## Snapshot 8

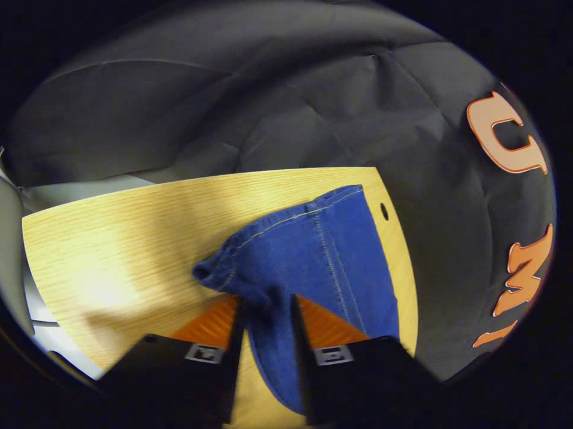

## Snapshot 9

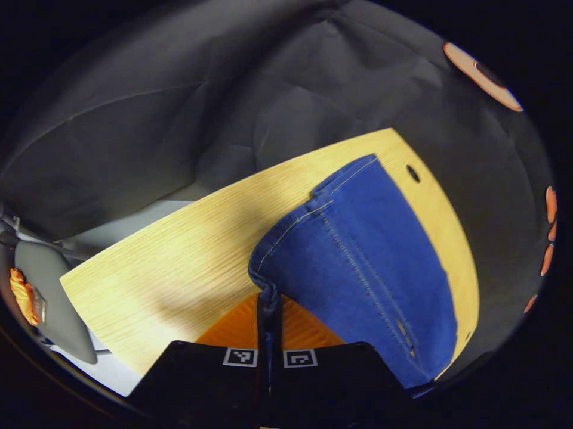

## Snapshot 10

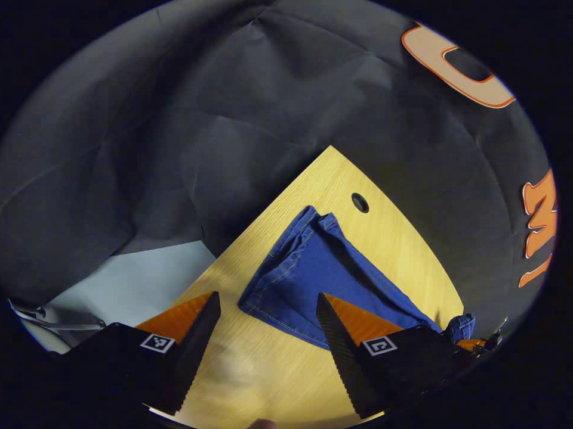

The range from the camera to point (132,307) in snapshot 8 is 3.5 inches.
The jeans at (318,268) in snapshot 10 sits 10.2 inches from the camera.
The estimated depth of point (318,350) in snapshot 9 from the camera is 2.4 inches.
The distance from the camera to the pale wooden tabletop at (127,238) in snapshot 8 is 4.2 inches.
